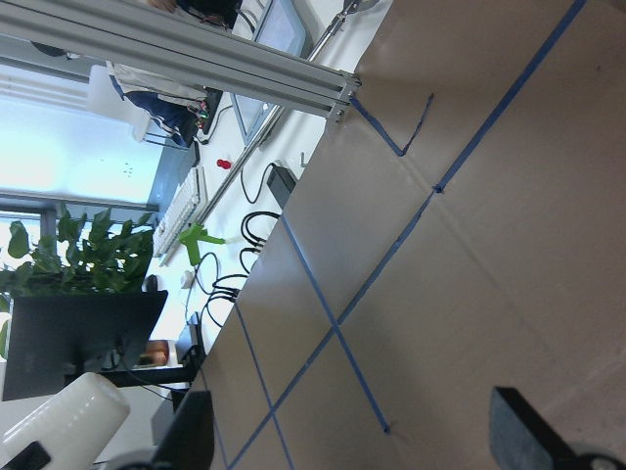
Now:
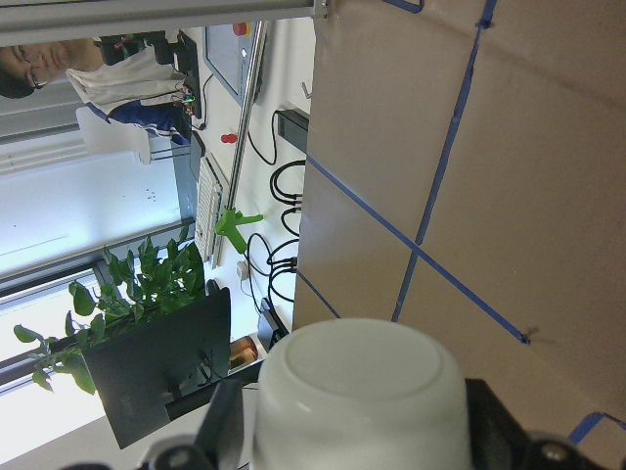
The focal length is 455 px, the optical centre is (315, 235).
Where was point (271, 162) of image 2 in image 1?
[251, 201]
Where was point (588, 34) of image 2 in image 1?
[496, 232]
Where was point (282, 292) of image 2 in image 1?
[214, 314]
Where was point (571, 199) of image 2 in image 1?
[450, 338]
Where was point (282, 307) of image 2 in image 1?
[208, 328]
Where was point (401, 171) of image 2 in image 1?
[346, 262]
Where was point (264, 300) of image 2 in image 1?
[195, 314]
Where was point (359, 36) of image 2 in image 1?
[354, 149]
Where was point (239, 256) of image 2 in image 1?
[189, 266]
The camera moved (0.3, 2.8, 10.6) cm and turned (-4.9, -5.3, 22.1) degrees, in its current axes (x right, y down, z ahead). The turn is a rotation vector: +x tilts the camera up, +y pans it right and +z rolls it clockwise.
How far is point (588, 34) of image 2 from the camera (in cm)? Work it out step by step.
Match in image 1: (496, 232)
Lens distortion: small
Corrected for the turn = (496, 232) rotated by (4.9, 5.3, -22.1) degrees = (525, 113)
Parallax in y = 113 − 34 = 79 px
Pixels from centre = 113 − 235 = -122 px
Depth = (focal length × move down − pixels from centre × move ahead) / parallax = (455 × 2.8 − (-122) × 10.6) / 79 = (1274 − (-1293.2)) / 79 = 2567.2 / 79 = 32.5 cm
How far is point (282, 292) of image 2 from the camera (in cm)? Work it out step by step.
Match in image 1: (214, 314)
Lens distortion: small
Corrected for the turn = (214, 314) rotated by (4.9, 5.3, -22.1) degrees = (286, 298)
Parallax in y = 298 − 292 = 6 px, too small to triangulate
Estimated depth ≈ 104.8 cm
